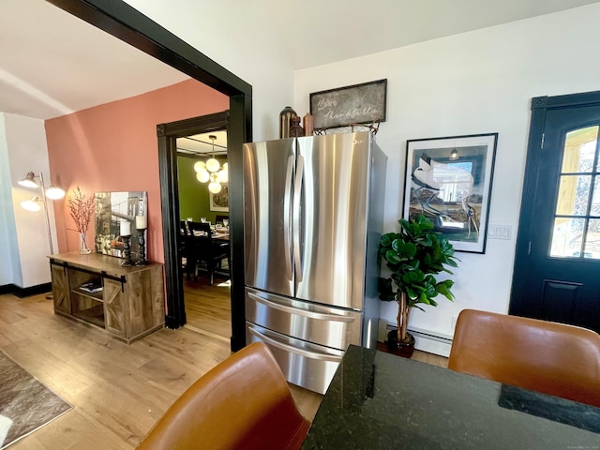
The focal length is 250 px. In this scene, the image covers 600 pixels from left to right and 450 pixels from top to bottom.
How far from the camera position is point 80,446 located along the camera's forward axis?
1422mm

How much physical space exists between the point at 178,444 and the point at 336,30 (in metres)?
2.63

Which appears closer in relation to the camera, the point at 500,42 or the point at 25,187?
the point at 500,42

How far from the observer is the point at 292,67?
8.21ft

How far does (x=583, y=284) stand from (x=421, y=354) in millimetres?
1260

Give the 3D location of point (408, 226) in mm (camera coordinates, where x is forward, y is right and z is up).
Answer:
(1931, 832, -11)

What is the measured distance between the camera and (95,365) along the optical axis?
2100 mm

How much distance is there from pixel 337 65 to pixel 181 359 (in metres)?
3.01

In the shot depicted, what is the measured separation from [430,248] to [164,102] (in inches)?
109

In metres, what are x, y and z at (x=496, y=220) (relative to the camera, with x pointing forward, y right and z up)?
(1.95, 1.52, 0.03)

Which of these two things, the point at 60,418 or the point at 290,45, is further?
the point at 290,45

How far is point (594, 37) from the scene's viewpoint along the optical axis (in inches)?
64.3

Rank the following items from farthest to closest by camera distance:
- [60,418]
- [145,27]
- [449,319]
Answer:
[449,319] → [60,418] → [145,27]

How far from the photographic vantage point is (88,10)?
3.36 feet

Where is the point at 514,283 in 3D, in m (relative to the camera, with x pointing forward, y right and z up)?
(1.92, 1.64, -0.45)

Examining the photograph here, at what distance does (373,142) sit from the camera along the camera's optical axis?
1479mm

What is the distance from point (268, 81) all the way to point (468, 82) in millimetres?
1598

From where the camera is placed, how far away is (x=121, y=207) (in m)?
2.82

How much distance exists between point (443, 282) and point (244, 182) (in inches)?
65.6

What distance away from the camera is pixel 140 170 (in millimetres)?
2693

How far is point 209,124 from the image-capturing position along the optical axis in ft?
7.38

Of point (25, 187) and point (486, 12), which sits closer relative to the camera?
point (486, 12)

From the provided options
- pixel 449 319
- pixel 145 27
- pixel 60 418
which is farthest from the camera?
pixel 449 319
